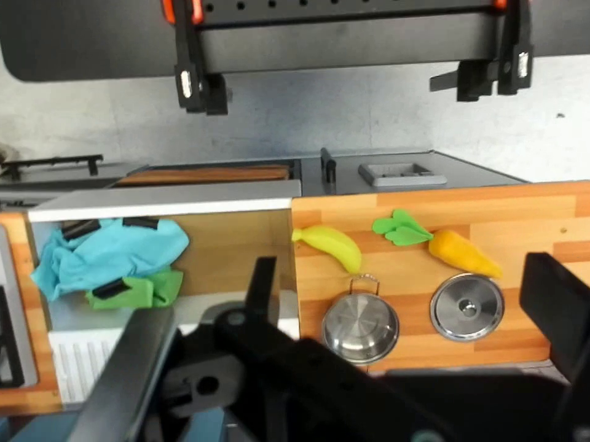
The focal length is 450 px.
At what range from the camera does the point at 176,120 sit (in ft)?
3.631

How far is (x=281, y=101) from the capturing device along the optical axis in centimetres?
109.7

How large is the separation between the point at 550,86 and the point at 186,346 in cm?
121.1

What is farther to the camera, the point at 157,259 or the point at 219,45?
the point at 157,259

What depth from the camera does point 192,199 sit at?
59.3cm

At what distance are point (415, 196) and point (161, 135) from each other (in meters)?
0.756

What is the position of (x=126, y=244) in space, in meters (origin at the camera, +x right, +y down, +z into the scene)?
(-0.228, 0.031, 0.633)

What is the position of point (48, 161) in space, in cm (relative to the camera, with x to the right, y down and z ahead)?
(-51.9, -12.7, 99.4)

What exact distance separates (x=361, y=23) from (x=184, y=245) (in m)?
0.391

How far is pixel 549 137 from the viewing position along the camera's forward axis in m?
1.094

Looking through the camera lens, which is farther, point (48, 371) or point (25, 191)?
point (25, 191)

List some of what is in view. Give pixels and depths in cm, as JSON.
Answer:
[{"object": "steel lid", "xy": [466, 319], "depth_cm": 58.3}, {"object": "steel pot", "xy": [361, 328], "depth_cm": 58.9}, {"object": "wooden tabletop", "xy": [522, 211], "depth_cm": 54.9}, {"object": "carrot plushie", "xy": [461, 250], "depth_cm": 53.6}]

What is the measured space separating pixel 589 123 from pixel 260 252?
3.065 ft

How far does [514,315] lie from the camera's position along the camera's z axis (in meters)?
0.584

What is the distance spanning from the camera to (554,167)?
111.0cm

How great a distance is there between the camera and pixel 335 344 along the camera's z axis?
0.594m

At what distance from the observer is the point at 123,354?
0.098 m
